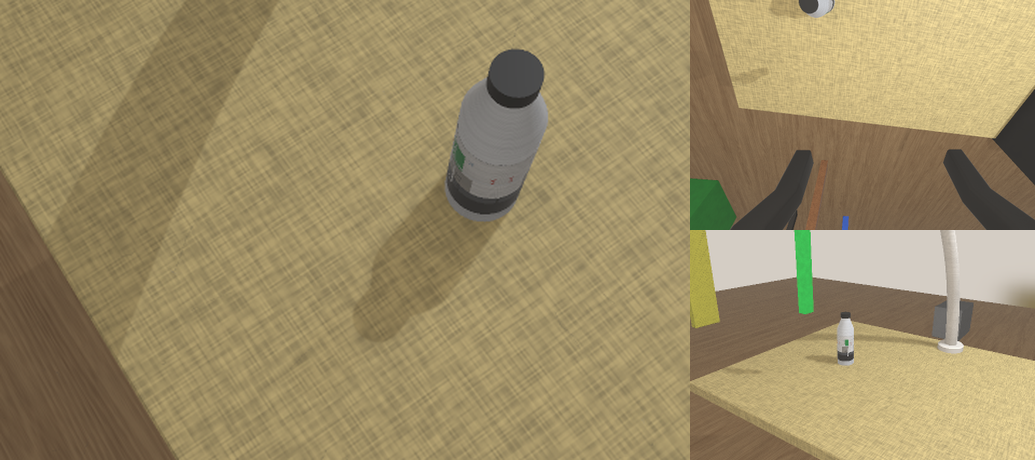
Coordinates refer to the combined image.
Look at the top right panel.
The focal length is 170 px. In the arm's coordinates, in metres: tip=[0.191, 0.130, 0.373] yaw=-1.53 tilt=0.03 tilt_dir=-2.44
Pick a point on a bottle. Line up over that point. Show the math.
Bottle: at (812, 3)
Where the gripper would land: (864, 34)
Gap right in the image: about -0.092 m
Gap up in the image: about 0.076 m
Image right, in the arm's axes = (cos(yaw), sin(yaw)) = (cos(-1.53), sin(-1.53)) = (0.041, -0.999)
Image up, in the arm's axes = (-sin(yaw), cos(yaw)) = (0.999, 0.041)
Move = gap right * image right + gap up * image up = -0.092 * (0.041, -0.999) + 0.076 * (0.999, 0.041) = (0.072, 0.095) m
New position = tip + move = (0.191, 0.130) + (0.072, 0.095) = (0.263, 0.225) m
Length of the move = sqrt(0.072^2 + 0.095^2) = 0.119 m
Already lined up (within 0.02 m)? 0.119 >= 0.02, so no
